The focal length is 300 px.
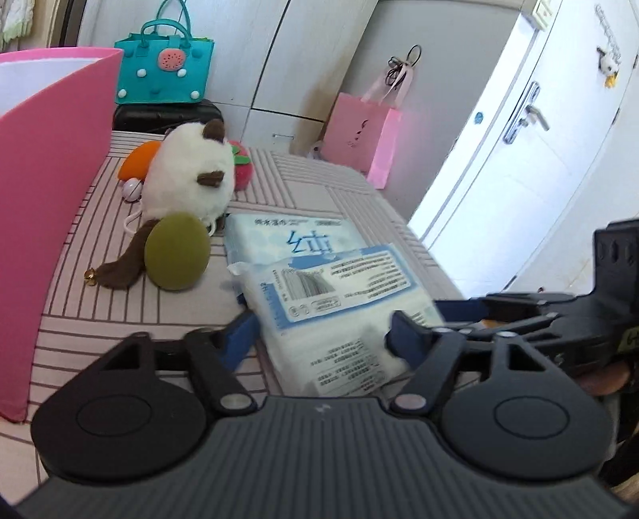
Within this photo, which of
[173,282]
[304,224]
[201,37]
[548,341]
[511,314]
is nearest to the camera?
[548,341]

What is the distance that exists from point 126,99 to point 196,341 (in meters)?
0.89

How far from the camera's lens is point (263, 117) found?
109.3 cm

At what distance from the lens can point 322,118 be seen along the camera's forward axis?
47.55 inches

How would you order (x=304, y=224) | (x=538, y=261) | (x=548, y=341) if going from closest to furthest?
1. (x=548, y=341)
2. (x=304, y=224)
3. (x=538, y=261)

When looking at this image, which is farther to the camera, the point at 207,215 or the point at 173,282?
the point at 207,215

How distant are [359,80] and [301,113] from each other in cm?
27.4

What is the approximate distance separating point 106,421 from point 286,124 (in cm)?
124.4

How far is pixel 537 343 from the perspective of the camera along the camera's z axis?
0.11 m

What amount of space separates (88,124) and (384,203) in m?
0.36

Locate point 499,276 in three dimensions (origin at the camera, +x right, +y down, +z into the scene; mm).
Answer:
(888, 150, 1293)

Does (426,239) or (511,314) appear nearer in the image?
(511,314)

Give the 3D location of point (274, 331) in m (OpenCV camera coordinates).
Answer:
(-0.025, 0.044, 0.149)

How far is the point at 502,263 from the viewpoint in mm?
1208

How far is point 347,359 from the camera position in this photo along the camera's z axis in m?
0.16

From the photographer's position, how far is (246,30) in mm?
811

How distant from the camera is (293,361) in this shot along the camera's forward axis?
0.14 meters

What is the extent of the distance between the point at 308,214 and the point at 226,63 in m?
0.90

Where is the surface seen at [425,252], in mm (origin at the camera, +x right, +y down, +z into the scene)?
(123, 7, 340)

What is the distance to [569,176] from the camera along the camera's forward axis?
0.95m

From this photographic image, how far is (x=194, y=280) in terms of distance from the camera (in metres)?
0.17

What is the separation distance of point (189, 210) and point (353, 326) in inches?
5.07
